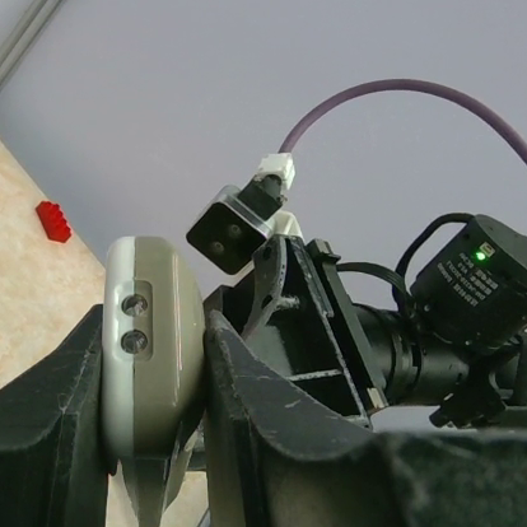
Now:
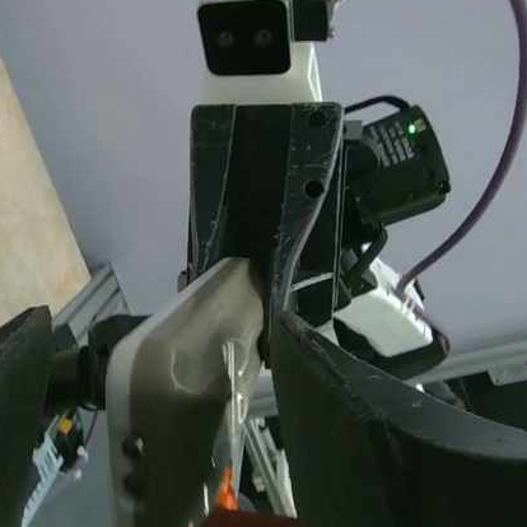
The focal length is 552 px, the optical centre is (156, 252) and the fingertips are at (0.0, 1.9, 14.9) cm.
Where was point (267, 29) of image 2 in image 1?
[234, 224]
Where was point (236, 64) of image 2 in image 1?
[237, 260]
